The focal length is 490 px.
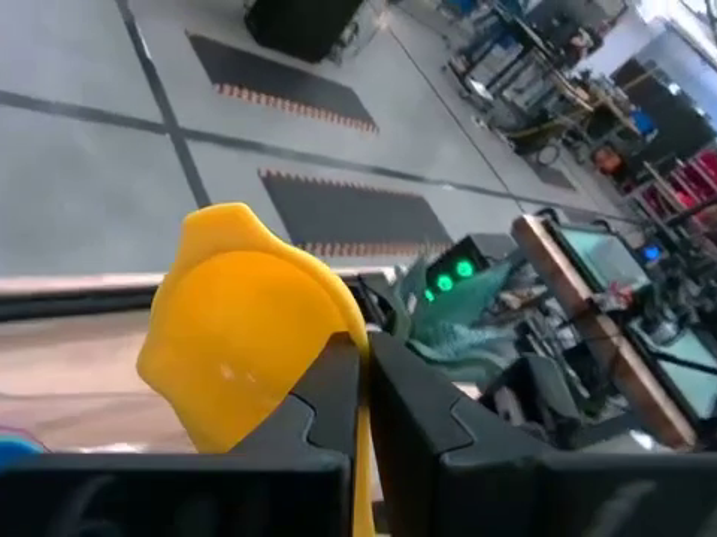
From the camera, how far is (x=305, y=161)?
2631 millimetres

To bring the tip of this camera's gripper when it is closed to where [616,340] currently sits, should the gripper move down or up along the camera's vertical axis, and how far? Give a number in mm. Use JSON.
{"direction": "down", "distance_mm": 194}

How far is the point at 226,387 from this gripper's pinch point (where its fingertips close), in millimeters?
41

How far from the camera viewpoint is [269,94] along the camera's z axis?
2840 millimetres

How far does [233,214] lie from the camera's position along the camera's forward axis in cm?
11.6

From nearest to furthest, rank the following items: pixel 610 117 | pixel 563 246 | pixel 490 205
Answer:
pixel 563 246 < pixel 490 205 < pixel 610 117

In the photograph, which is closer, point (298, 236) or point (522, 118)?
point (298, 236)

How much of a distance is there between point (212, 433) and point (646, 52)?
17.903 feet

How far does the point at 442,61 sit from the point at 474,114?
2.522 feet

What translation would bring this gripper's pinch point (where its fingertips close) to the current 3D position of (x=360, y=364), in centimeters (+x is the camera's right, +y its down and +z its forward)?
(-0.1, -0.2, -2.1)

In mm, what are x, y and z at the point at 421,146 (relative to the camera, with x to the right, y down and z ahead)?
(499, -975, 3942)

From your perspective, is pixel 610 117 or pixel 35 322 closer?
pixel 35 322

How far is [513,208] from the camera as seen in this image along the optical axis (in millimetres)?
4423

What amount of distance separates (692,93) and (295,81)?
349.4 cm

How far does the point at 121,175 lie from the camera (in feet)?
5.614

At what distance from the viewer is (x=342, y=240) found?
2.394 metres

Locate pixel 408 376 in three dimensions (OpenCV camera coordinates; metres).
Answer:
(0.008, 0.018, 0.082)

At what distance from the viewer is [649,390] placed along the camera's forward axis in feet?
4.507

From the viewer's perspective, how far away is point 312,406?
0.227 feet

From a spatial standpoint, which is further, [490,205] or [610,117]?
[610,117]

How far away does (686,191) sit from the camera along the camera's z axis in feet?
14.799

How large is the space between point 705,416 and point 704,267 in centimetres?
43.9

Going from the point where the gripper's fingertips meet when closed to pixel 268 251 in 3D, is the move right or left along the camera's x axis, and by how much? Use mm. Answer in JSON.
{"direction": "left", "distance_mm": 23}

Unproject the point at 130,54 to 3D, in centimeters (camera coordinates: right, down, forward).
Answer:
(-106.6, -100.3, 218.3)

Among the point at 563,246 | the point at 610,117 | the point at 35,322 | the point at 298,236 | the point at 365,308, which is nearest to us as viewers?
the point at 35,322

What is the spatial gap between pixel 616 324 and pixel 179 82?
212.6 centimetres

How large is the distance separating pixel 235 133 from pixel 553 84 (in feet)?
12.009
